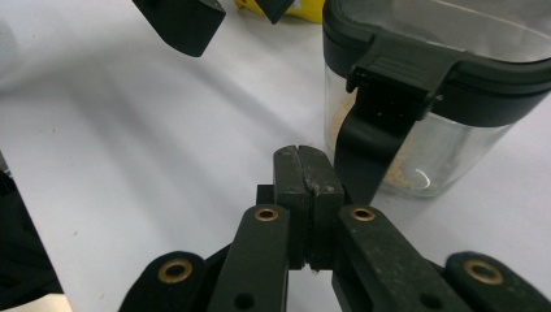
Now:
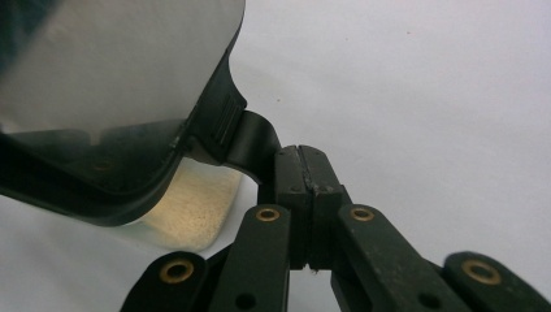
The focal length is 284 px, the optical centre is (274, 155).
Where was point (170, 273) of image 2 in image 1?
on the gripper
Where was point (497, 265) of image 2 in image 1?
on the gripper
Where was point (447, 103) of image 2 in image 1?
out of view
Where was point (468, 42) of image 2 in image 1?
out of view
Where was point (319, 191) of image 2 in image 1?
on the gripper
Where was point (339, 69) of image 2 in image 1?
out of view
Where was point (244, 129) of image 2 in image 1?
moved
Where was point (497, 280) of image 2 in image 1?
on the gripper
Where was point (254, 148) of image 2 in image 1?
moved
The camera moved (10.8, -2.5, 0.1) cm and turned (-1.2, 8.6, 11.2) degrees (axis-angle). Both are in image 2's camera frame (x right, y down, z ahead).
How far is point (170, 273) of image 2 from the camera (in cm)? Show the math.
In image 1: it moves with the camera, so can't triangulate
Depth: about 5.4 cm
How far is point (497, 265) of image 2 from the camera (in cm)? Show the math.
In image 1: it moves with the camera, so can't triangulate
Depth: about 5.4 cm
